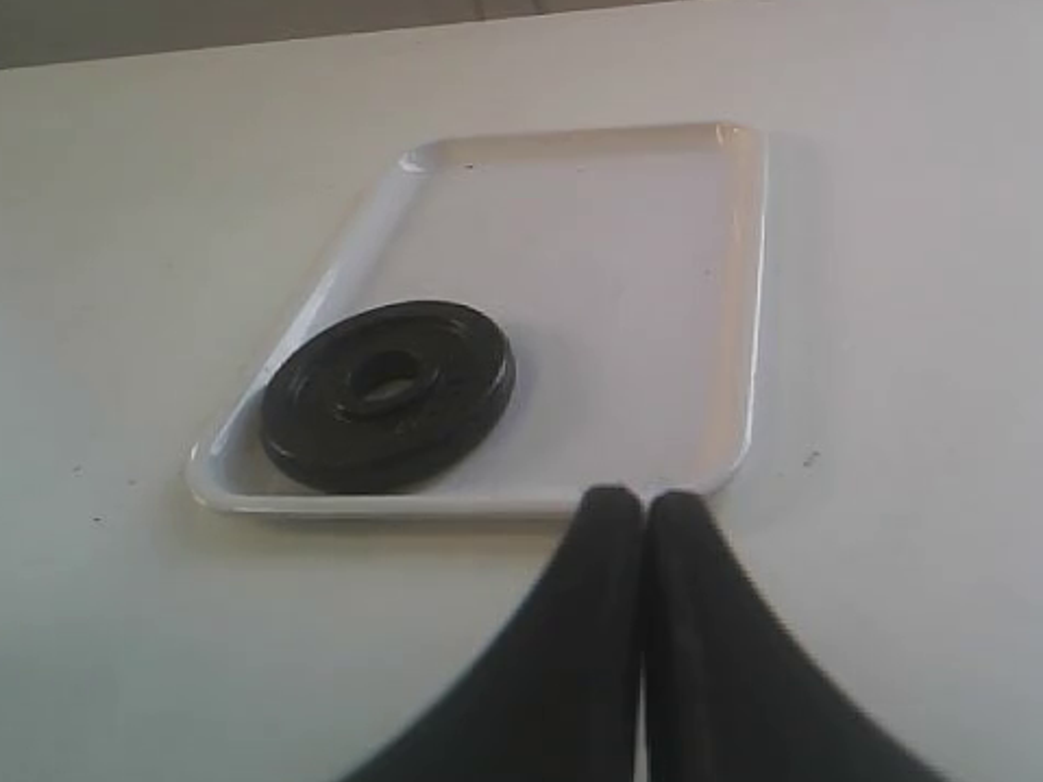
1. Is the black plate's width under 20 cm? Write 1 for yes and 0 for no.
1
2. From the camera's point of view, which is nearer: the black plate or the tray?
black plate
